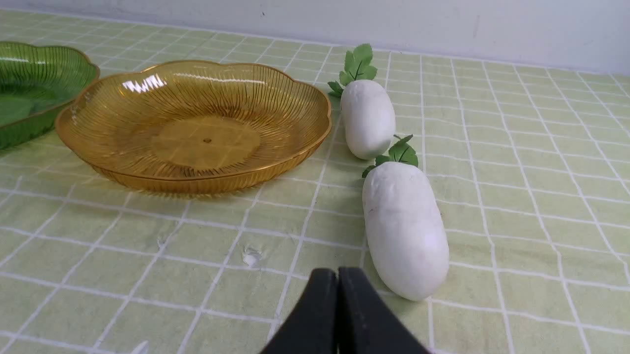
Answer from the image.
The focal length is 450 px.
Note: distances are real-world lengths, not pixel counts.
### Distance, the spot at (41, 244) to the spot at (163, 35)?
About 52.7 centimetres.

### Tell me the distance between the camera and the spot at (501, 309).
About 30.4 centimetres.

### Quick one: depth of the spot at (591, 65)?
About 72.6 centimetres.

